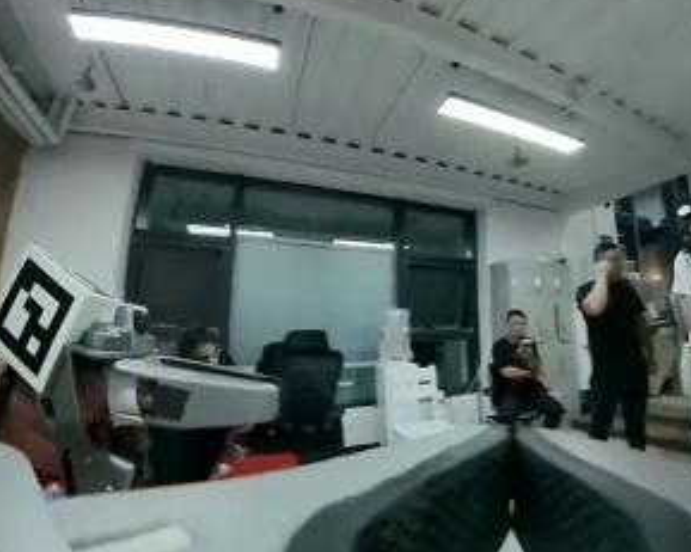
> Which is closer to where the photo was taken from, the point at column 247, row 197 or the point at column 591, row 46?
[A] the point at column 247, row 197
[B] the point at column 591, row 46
B
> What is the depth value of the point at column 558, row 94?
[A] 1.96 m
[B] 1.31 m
A
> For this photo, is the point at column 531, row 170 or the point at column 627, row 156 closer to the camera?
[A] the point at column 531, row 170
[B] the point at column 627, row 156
B
